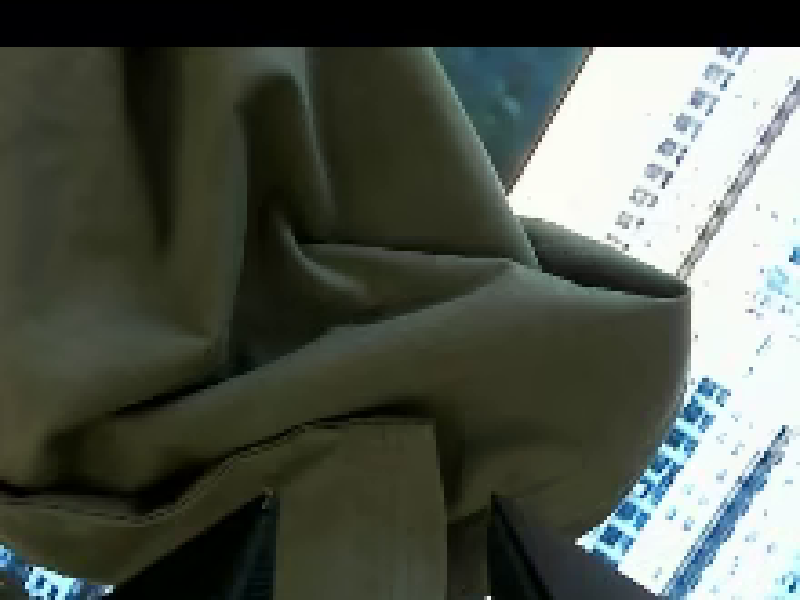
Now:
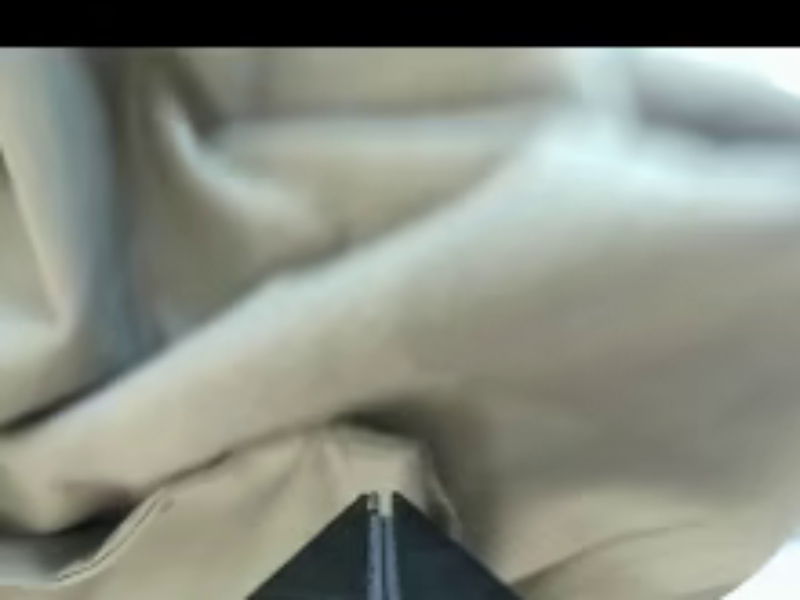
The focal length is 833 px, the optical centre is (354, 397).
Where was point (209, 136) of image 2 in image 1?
[313, 233]
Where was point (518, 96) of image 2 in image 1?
[514, 253]
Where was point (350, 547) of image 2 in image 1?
on the gripper
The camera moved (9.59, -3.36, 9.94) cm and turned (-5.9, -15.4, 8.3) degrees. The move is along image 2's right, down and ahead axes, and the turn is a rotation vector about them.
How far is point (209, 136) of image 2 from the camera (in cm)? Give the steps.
Match in image 1: (313, 233)
Lens distortion: small
With the camera's turn undone = (313, 233) rotated by (5.9, 15.4, -8.3) degrees = (510, 129)
Disparity in x = 510 - 209 = 301 px
Pixels from centre = 510 - 354 = 156 px
Depth = (focal length * move right - pixels from centre * move ahead) / disparity = (833 * 9.59 - 156 * 9.94) / 301 = (7988.47 - 1550.64) / 301 = 6437.83 / 301 = 21.4 cm
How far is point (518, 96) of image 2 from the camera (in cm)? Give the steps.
Match in image 1: (514, 253)
Lens distortion: small
With the camera's turn undone = (514, 253) rotated by (5.9, 15.4, -8.3) degrees = (739, 103)
Disparity in x = 739 - 518 = 221 px
Pixels from centre = 739 - 354 = 385 px
Depth = (focal length * move right - pixels from centre * move ahead) / disparity = (833 * 9.59 - 385 * 9.94) / 221 = (7988.47 - 3826.9) / 221 = 4161.57 / 221 = 18.8 cm
